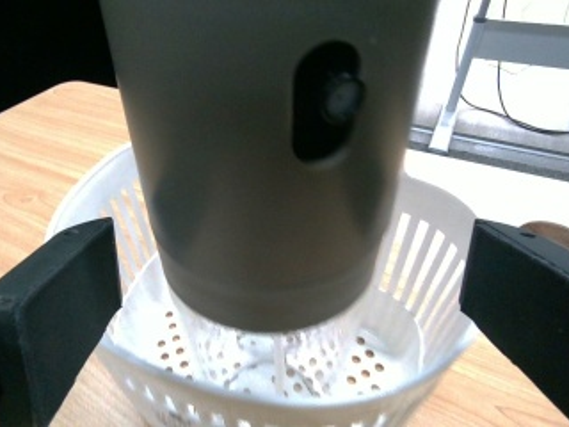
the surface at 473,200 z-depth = 315 millimetres
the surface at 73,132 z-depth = 386 millimetres
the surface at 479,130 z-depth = 1672 millimetres
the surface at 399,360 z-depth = 204 millimetres
